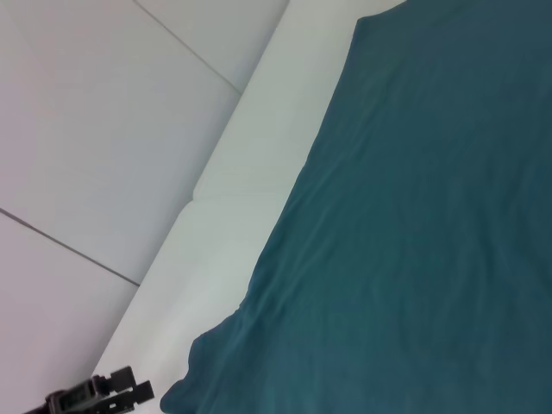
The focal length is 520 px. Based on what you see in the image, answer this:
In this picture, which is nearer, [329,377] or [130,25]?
[329,377]

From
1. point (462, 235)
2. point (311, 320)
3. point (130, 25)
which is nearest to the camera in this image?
point (462, 235)

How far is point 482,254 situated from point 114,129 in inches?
24.32

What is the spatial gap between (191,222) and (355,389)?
1.526 feet

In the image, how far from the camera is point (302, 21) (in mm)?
909

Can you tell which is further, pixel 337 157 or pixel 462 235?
pixel 337 157

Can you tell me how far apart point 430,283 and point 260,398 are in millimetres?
183

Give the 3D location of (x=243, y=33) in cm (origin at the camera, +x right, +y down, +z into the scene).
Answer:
(-6.8, -32.0, 95.3)

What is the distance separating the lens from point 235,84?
94.6 centimetres

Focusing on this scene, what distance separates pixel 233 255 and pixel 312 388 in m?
0.254

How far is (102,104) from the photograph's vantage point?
2.641 ft

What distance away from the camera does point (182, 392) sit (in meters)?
0.544

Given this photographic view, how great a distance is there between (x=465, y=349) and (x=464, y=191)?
13.4 cm

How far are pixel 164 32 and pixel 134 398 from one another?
593 millimetres

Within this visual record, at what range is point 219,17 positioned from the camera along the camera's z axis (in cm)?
92.2

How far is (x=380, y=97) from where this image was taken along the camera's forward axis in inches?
23.17

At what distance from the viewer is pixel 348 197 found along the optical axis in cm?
53.1

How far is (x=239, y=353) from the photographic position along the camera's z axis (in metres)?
0.513

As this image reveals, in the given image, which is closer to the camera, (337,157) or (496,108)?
(496,108)

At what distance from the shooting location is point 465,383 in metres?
0.334

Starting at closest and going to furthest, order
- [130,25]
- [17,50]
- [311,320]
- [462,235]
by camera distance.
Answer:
[462,235]
[311,320]
[17,50]
[130,25]

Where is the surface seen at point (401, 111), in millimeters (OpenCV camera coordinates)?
(125, -101, 544)

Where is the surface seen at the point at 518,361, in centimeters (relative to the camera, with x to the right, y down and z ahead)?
(14.2, 9.2, 31.7)
